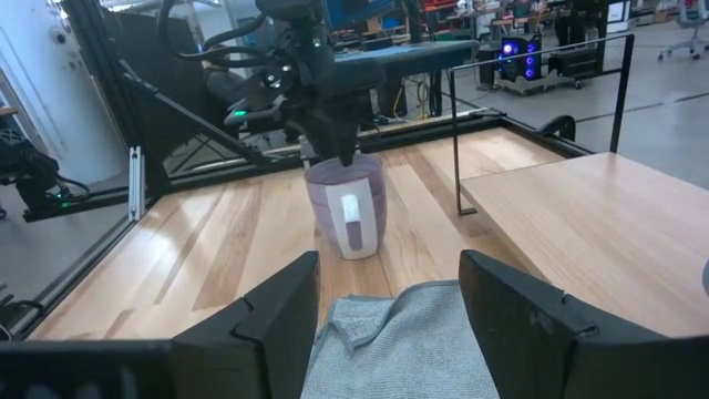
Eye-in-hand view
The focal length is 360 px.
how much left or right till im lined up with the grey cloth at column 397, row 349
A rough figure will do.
2 cm right

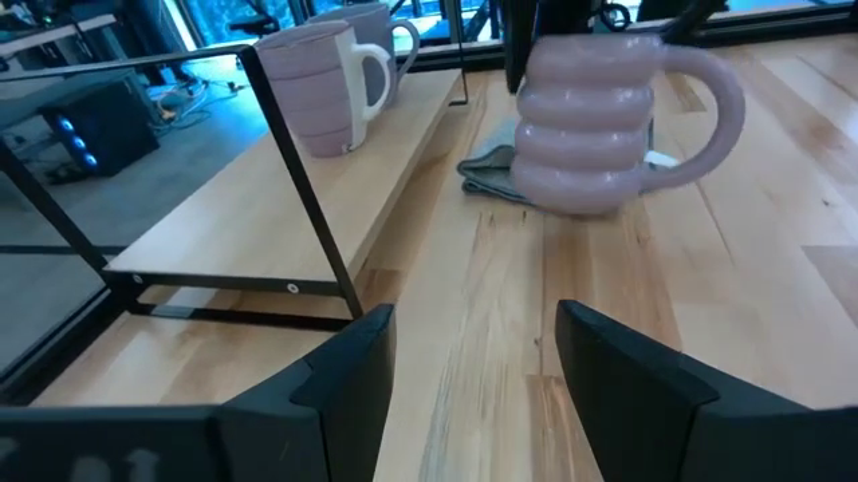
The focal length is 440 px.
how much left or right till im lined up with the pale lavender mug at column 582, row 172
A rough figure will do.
8 cm right

